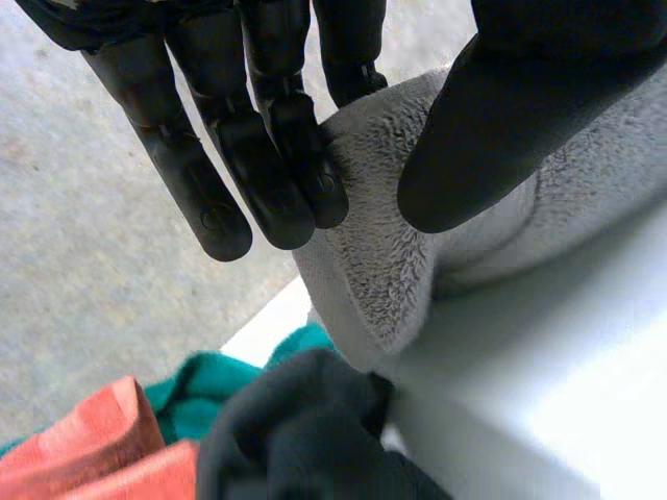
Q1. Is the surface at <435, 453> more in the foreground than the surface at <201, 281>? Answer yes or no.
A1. yes

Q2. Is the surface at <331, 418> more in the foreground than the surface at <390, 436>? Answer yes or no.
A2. yes

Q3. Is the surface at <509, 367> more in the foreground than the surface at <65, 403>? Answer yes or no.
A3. yes

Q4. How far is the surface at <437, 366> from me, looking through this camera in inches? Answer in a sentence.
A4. From the look of it, the surface at <437, 366> is 10.8in from the camera.

